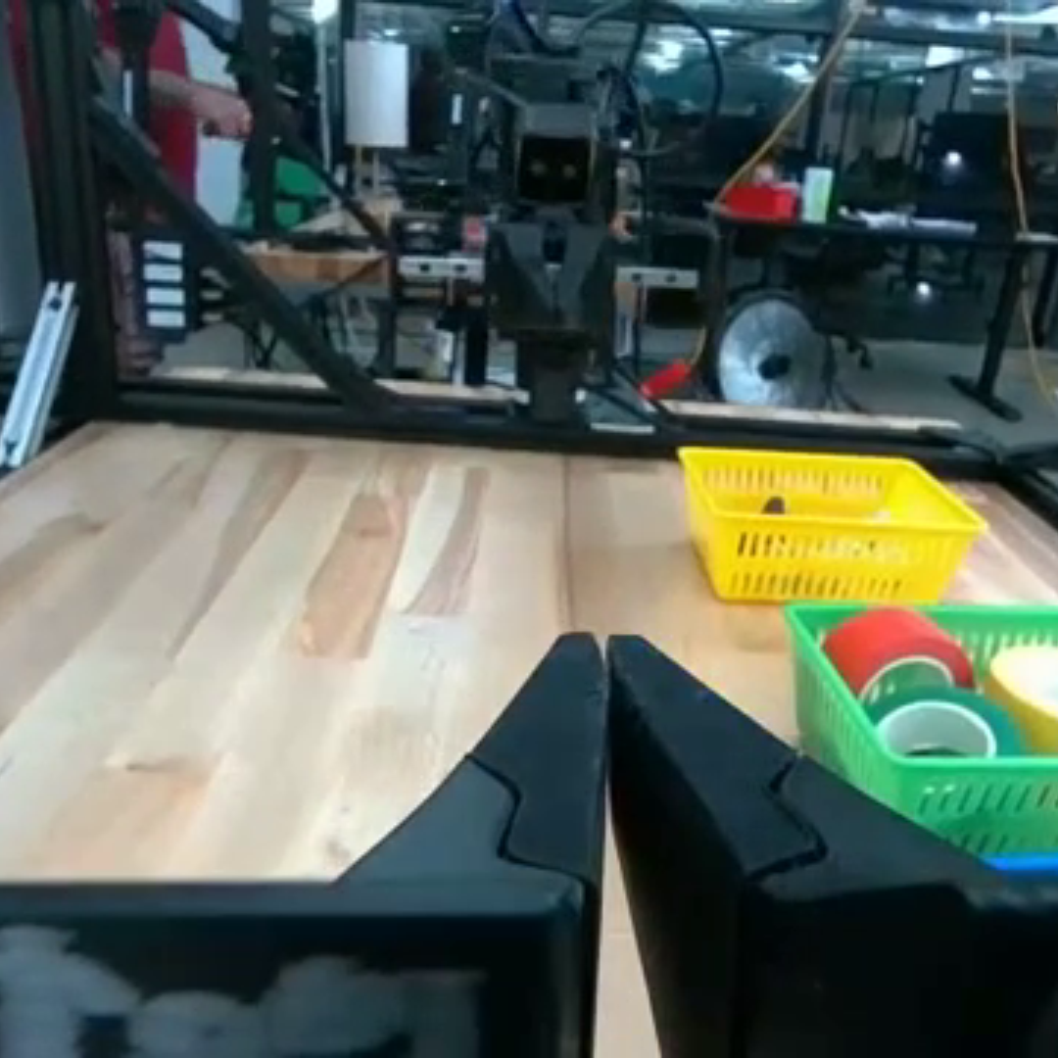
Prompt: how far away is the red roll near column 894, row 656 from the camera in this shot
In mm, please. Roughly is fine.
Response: 374 mm

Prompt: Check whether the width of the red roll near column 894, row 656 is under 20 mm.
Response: no

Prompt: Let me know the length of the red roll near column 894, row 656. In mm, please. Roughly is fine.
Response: 50 mm

